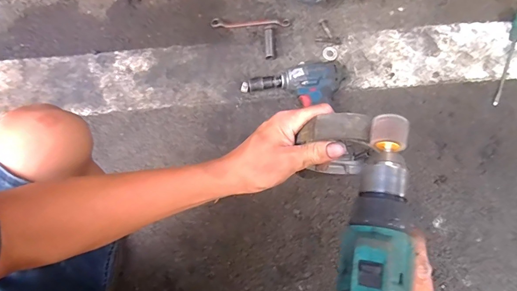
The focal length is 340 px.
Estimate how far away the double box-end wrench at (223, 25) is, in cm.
81.8
